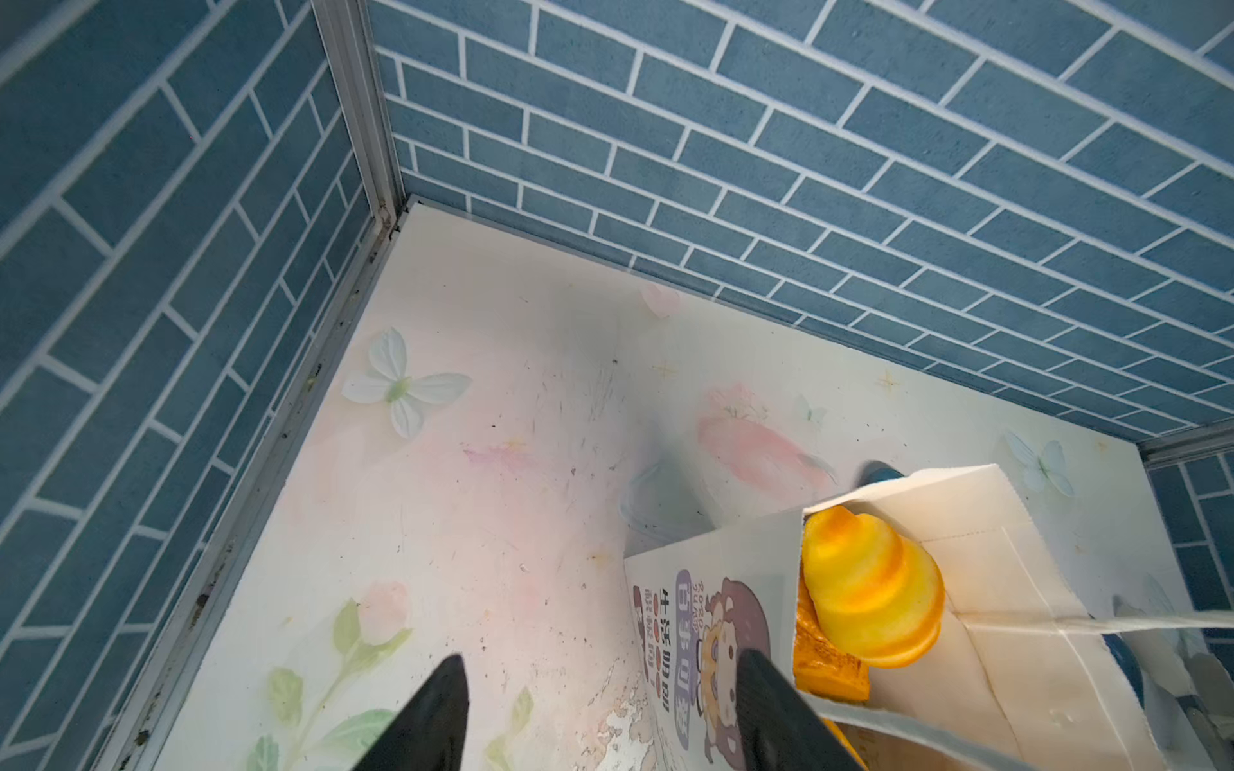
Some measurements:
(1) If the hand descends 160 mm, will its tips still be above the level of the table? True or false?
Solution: true
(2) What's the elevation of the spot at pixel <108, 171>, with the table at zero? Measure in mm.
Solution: approx. 186 mm
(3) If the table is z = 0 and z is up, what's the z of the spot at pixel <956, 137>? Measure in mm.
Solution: approx. 243 mm
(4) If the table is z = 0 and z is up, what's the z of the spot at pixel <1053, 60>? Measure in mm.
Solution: approx. 305 mm
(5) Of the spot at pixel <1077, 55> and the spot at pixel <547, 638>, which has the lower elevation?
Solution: the spot at pixel <547, 638>
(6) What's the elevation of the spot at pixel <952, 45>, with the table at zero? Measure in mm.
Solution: approx. 290 mm
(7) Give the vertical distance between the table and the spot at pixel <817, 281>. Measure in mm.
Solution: approx. 63 mm
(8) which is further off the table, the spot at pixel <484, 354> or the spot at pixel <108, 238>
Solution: the spot at pixel <108, 238>
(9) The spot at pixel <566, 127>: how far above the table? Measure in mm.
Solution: approx. 127 mm
